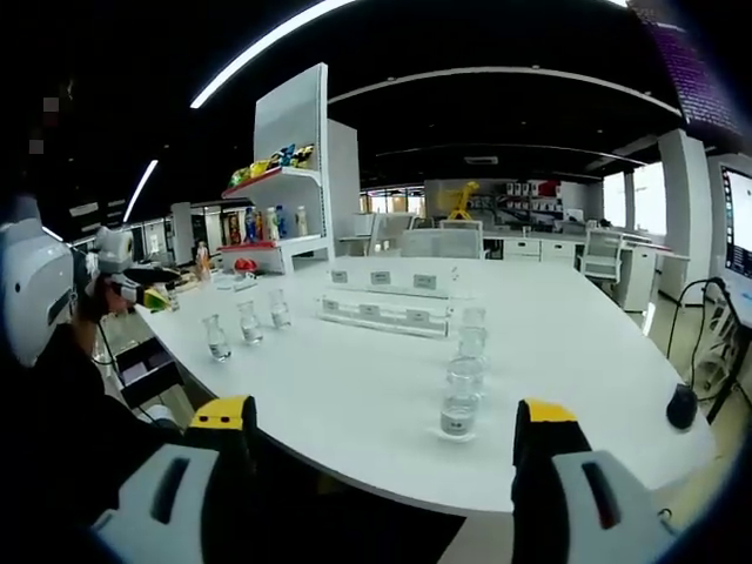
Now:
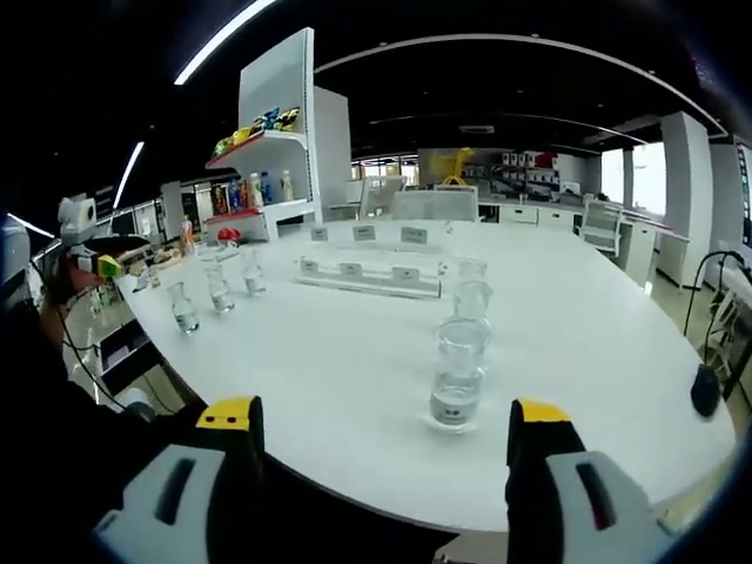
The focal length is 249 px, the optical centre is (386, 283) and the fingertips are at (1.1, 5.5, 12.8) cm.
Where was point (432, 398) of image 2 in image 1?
[442, 416]
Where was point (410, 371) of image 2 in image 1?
[424, 398]
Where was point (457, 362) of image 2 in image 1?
[459, 388]
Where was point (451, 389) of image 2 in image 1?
[456, 409]
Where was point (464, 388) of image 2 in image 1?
[466, 407]
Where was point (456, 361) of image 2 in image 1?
[458, 388]
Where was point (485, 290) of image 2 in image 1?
[483, 335]
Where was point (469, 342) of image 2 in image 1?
[469, 374]
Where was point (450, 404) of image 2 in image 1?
[455, 418]
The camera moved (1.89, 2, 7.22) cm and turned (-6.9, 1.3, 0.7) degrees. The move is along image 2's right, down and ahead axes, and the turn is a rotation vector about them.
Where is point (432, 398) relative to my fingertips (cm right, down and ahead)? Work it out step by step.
Match in image 1: (442, 416)
Lens distortion: too large to triangulate
Estimated depth ≈ 18.7 cm
Right of the camera ≈ 3.8 cm
Down from the camera ≈ 9.6 cm
Offset = (right, down, depth) − fingertips = (3.8, 9.6, 18.7) − (1.1, 5.5, 12.8) = (2.7, 4.1, 5.9) cm
Between the fingers? no
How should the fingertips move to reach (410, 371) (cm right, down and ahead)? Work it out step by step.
Match in image 1: (424, 398)
Lens distortion: small
Corrected for the turn = (424, 398) rotated by (6.9, -1.3, -0.7) degrees = (418, 363)
Parallax in x = 418 − 410 = 8 px, too small to triangulate
Estimated depth ≈ 26.5 cm
Right of the camera ≈ 2.7 cm
Down from the camera ≈ 9.9 cm
Offset = (right, down, depth) − fingertips = (2.7, 9.9, 26.5) − (1.1, 5.5, 12.8) = (1.6, 4.4, 13.7) cm
Between the fingers? no
